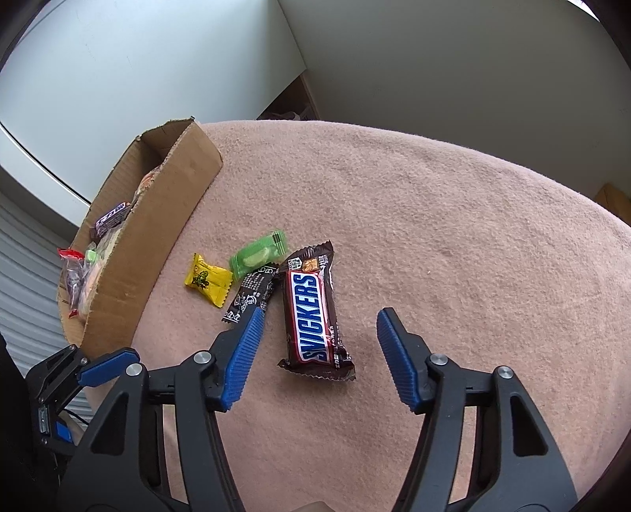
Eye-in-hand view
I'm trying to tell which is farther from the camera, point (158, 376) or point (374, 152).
point (374, 152)
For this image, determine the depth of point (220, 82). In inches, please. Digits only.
14.8
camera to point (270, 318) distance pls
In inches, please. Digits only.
5.9
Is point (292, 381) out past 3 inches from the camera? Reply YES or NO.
YES.
